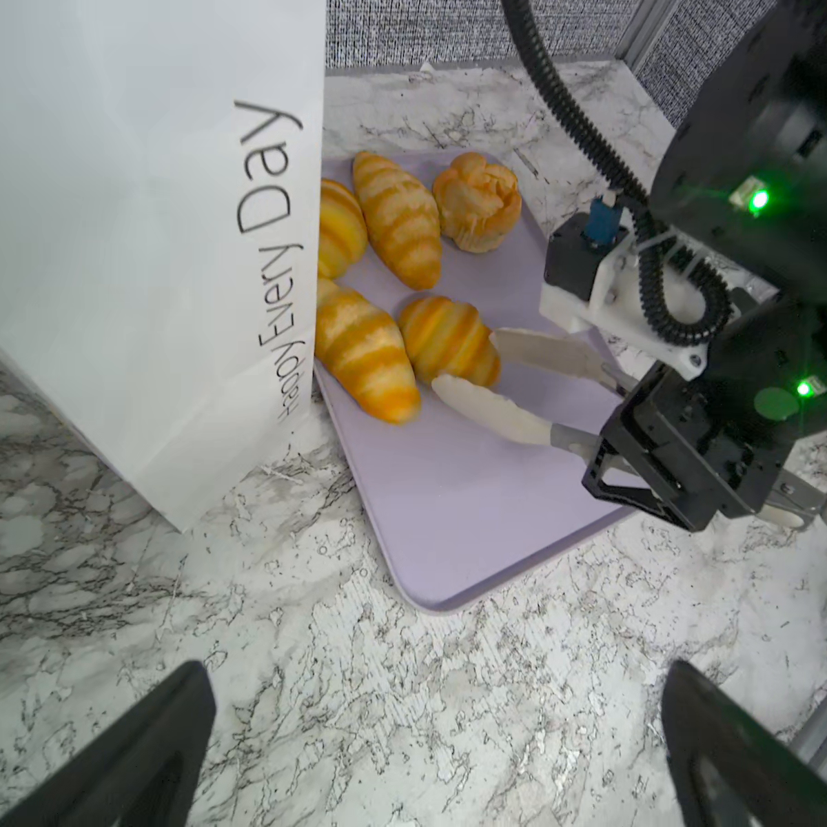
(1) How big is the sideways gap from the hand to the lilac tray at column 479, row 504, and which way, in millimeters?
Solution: 39 right
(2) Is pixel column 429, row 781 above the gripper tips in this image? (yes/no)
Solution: no
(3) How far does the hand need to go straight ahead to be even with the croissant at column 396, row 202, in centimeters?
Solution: 36.0
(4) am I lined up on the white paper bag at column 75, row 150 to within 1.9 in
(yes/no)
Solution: no
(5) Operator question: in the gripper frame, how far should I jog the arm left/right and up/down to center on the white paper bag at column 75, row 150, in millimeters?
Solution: 74 left, then 92 up
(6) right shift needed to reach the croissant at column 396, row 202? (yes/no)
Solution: no
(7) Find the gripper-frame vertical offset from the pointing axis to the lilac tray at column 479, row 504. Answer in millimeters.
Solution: 120 down
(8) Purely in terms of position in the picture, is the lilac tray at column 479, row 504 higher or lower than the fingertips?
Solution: higher
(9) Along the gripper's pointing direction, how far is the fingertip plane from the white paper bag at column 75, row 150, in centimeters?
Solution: 5.1
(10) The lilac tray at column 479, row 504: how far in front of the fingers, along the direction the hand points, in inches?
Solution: 8.9
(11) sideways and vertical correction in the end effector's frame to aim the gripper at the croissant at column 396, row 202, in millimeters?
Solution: 25 left, then 69 up
